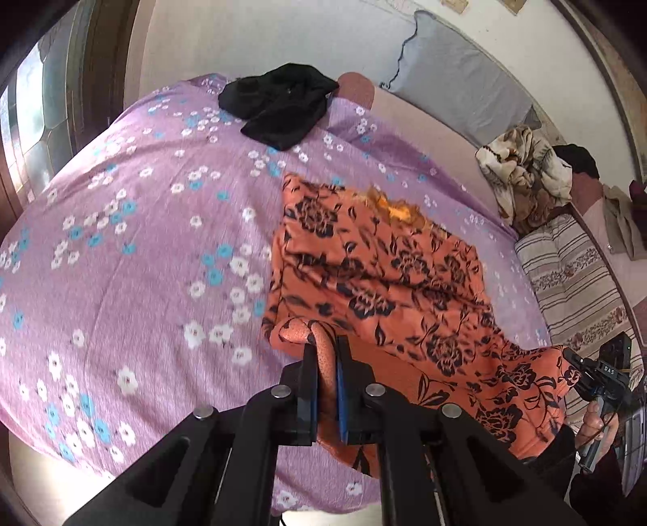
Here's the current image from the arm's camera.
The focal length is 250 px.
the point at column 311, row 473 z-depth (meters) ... 0.182
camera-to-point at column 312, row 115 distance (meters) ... 0.527
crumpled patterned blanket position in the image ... column 522, row 178
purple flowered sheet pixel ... column 134, row 259
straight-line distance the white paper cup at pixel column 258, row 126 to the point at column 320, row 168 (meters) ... White paper cup not visible.
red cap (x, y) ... Not in the image.
